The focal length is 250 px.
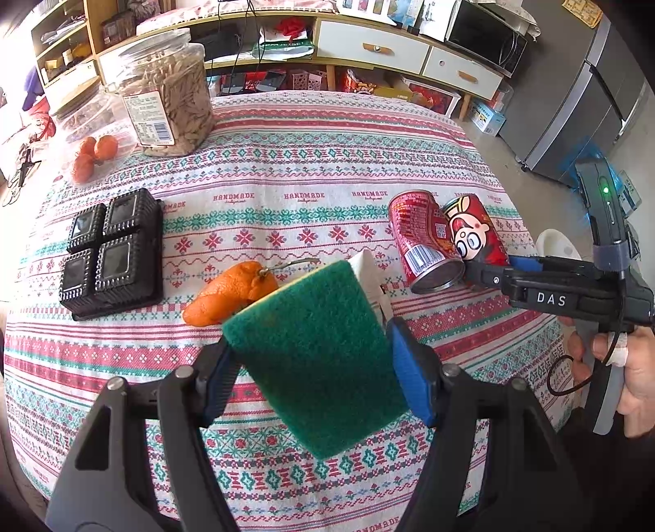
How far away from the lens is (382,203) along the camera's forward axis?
0.255m

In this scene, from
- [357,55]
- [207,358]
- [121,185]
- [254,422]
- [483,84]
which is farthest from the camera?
[483,84]

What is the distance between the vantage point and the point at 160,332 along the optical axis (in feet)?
0.535

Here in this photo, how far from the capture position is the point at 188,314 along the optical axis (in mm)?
155

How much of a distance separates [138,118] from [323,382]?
0.313 m

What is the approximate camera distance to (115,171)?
0.239 metres

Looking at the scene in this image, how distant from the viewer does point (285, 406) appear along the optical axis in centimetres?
9.3

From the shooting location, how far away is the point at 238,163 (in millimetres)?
251

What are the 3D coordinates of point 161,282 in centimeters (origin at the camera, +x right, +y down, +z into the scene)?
(-13.0, 2.1, 18.2)

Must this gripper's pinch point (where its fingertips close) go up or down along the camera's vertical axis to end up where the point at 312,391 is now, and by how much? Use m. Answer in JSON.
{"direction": "down", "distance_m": 0.021}

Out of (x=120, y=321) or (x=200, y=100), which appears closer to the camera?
(x=120, y=321)

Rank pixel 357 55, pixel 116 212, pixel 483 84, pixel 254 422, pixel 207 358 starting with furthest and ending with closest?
1. pixel 483 84
2. pixel 357 55
3. pixel 116 212
4. pixel 254 422
5. pixel 207 358

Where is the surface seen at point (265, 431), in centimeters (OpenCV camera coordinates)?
(-3.5, 11.9, 14.0)

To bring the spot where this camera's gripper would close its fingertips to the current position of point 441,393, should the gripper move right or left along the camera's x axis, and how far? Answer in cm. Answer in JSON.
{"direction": "right", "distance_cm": 4.1}

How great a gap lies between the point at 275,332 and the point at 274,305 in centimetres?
1.1

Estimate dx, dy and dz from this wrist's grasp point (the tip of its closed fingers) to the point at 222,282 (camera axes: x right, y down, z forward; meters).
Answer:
(-0.065, -0.018, 0.033)

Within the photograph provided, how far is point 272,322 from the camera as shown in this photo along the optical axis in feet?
0.309

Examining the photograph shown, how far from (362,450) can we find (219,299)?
0.151 meters

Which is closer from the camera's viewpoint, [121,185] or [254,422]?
[254,422]

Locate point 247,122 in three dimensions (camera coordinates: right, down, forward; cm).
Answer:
(-9.2, -18.0, 29.3)

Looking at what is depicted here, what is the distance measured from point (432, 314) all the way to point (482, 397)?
14.8 cm

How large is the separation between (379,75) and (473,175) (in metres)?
1.113

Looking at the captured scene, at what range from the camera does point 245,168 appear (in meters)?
0.250

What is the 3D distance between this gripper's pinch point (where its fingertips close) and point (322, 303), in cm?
3.7

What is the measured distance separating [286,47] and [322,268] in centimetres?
99.6

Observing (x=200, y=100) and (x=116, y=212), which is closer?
(x=116, y=212)

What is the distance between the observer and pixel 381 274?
0.215 meters
